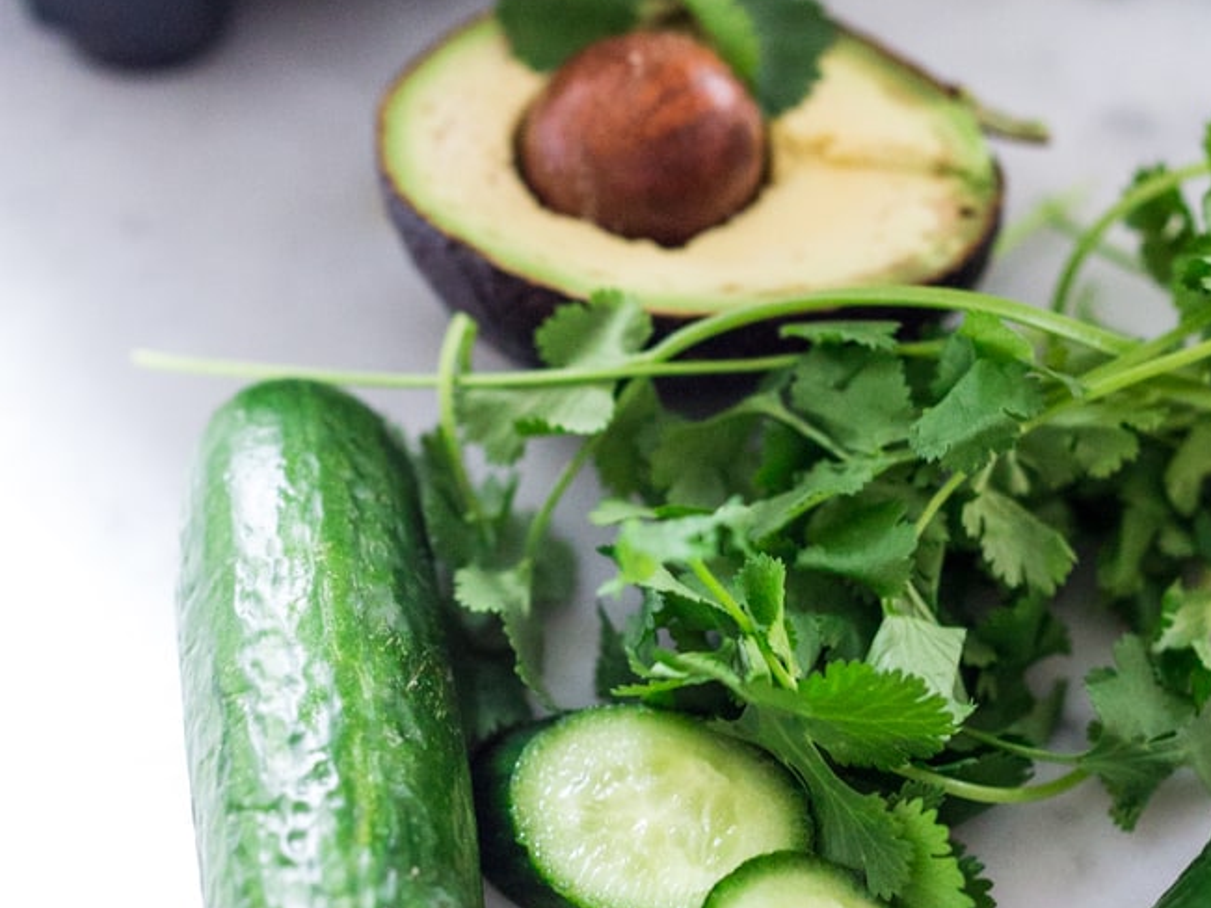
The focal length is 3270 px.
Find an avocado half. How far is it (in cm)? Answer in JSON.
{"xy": [793, 237], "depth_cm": 52.6}
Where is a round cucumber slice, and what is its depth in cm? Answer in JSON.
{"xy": [627, 817], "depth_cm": 46.1}
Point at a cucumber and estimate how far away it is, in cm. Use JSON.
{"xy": [330, 817], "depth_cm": 43.7}
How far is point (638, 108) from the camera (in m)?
0.521
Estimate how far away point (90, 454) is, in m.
0.540
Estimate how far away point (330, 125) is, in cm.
60.1
